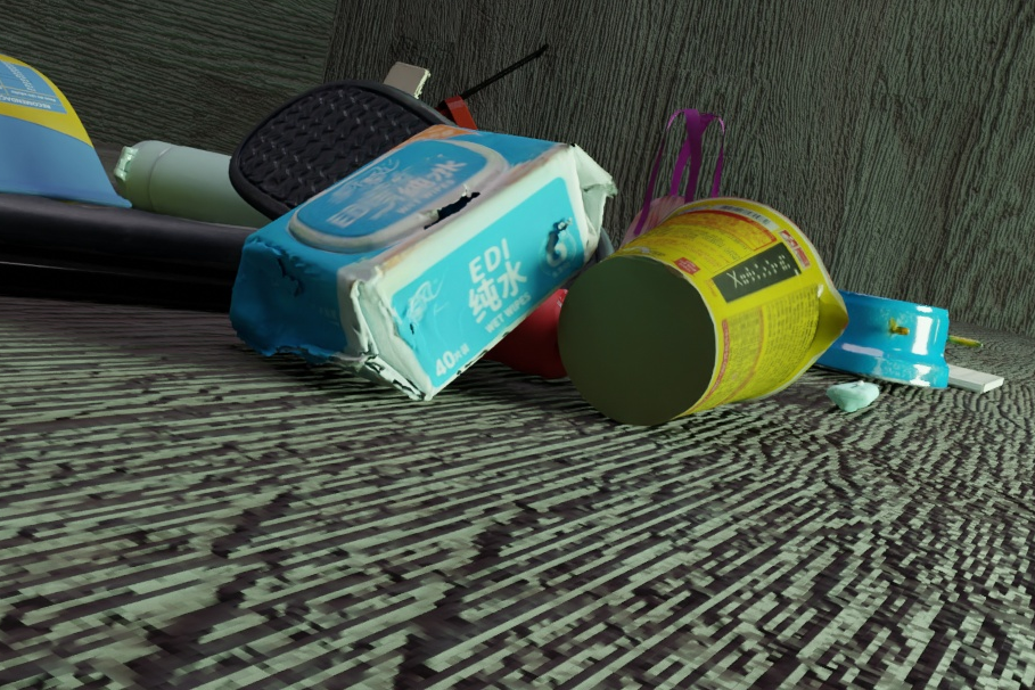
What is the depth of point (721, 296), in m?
0.402
